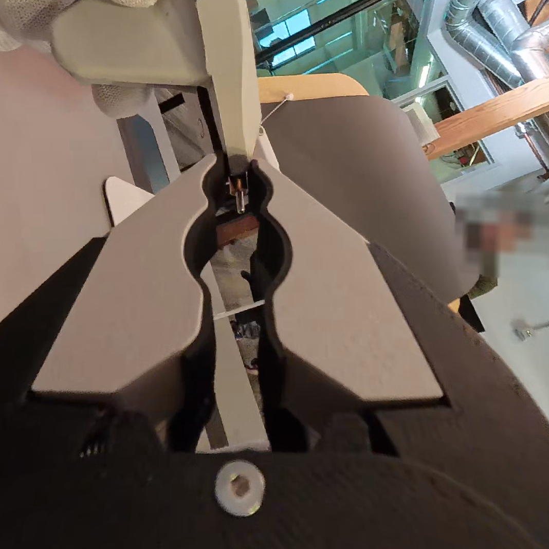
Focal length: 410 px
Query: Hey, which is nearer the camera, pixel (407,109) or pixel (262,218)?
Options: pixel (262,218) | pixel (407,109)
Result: pixel (262,218)
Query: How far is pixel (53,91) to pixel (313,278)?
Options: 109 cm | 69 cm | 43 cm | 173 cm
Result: 43 cm
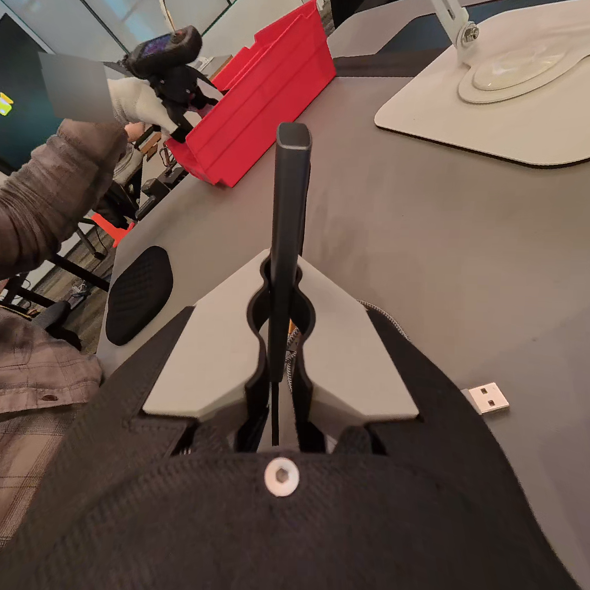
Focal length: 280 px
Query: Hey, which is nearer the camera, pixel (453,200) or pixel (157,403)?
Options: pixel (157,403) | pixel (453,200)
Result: pixel (157,403)
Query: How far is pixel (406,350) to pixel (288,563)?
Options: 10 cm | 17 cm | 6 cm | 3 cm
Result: 6 cm
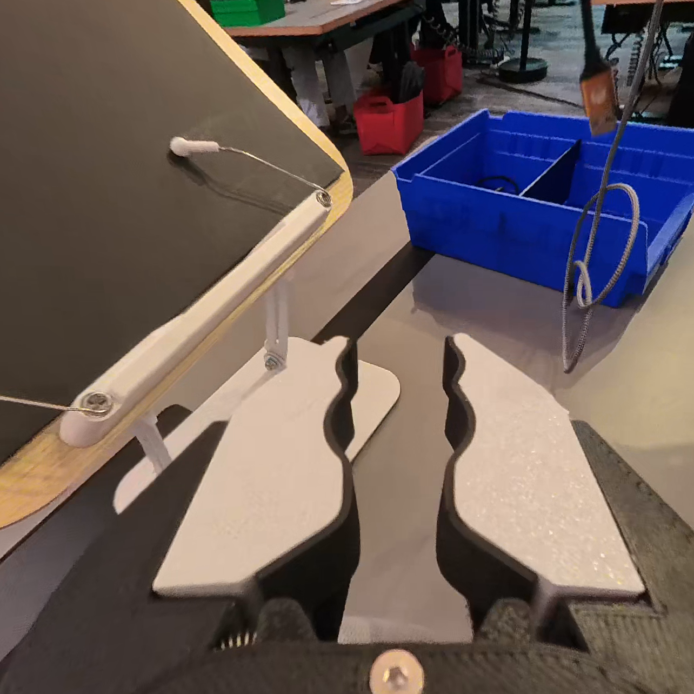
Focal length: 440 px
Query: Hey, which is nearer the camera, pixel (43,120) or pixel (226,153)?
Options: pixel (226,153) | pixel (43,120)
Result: pixel (43,120)
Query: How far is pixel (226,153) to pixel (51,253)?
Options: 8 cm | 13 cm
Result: 13 cm
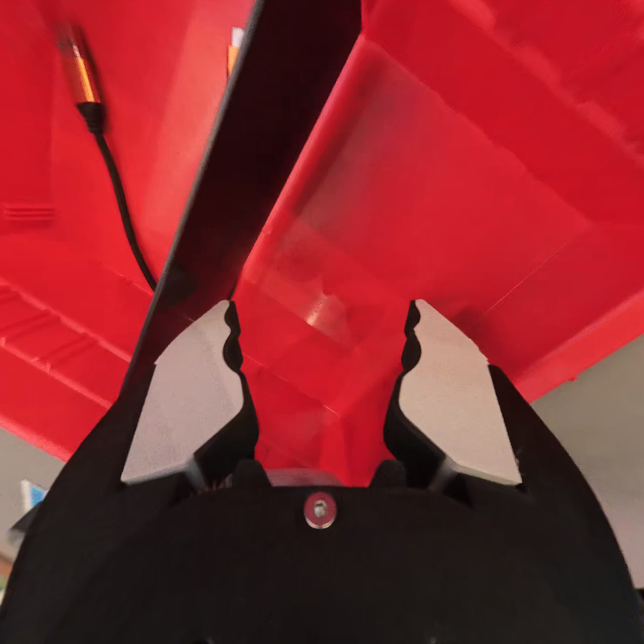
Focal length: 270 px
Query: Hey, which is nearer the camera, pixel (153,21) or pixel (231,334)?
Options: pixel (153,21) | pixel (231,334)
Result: pixel (231,334)
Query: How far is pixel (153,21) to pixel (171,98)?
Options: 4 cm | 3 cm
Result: 3 cm
